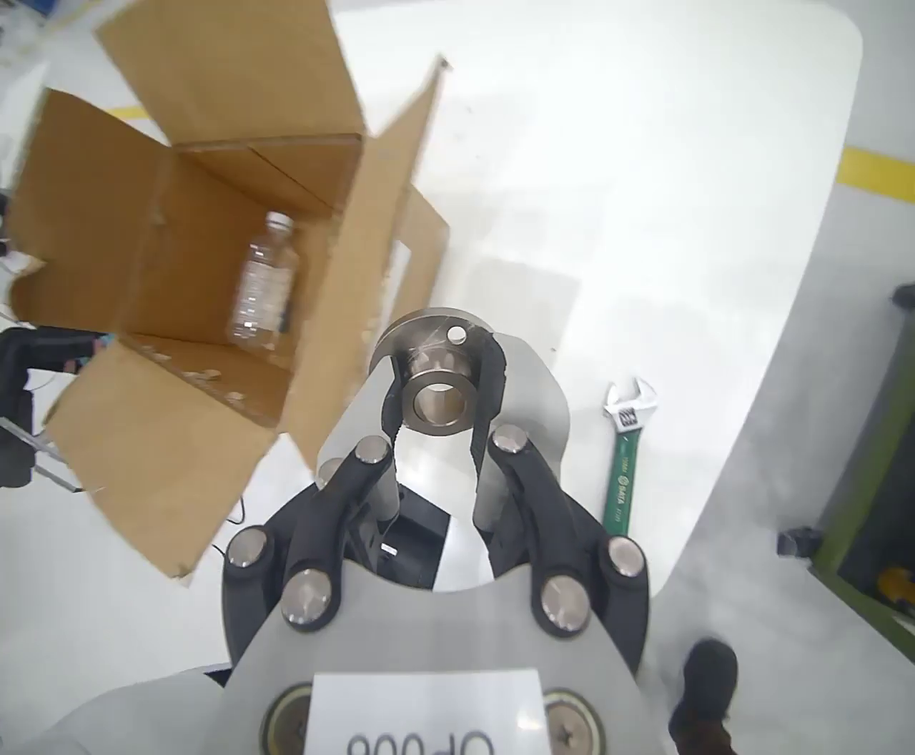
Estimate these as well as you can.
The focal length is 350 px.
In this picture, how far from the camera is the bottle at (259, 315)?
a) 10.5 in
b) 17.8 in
b)
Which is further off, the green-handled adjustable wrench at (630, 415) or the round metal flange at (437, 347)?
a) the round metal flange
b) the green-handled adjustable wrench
b)
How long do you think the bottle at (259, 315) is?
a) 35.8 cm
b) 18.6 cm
b)
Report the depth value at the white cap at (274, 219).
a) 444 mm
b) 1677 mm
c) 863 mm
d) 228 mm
a)
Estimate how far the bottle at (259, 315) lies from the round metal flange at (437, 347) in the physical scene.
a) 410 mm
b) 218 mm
a)
